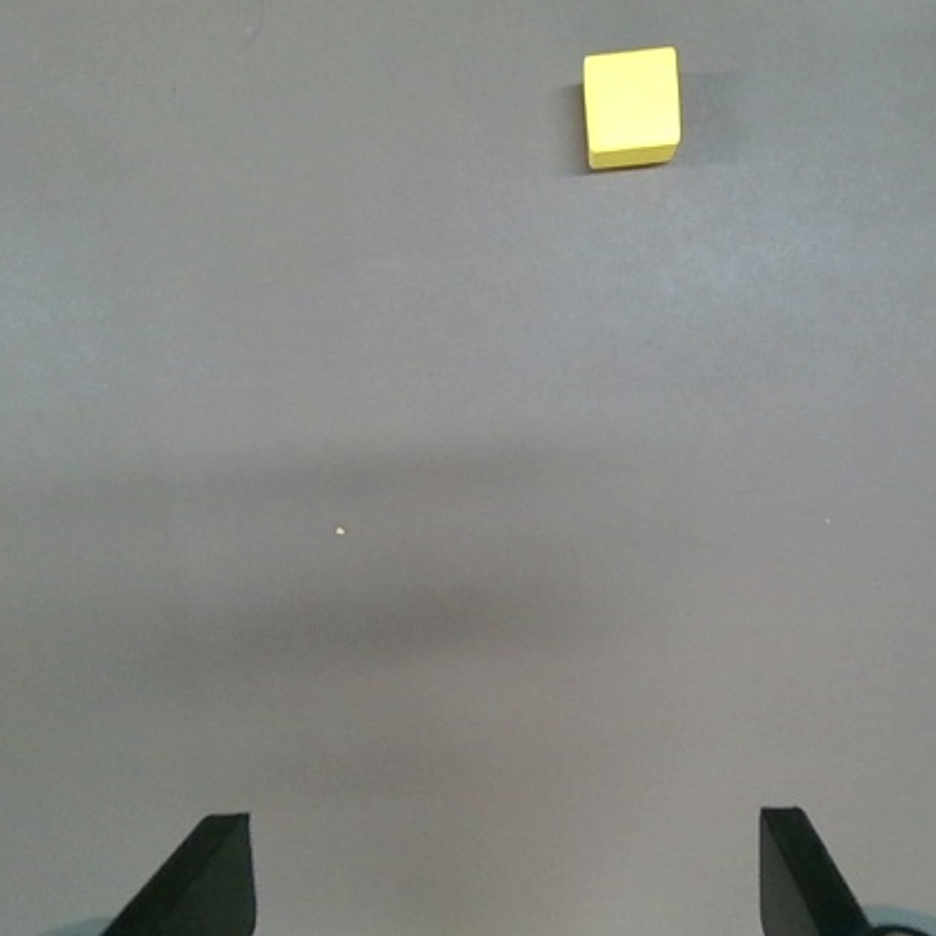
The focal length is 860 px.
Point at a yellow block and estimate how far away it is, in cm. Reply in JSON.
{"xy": [630, 87], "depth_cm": 45.5}
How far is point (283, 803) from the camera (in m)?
0.60
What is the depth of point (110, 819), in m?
0.60
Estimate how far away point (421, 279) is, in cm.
52.2
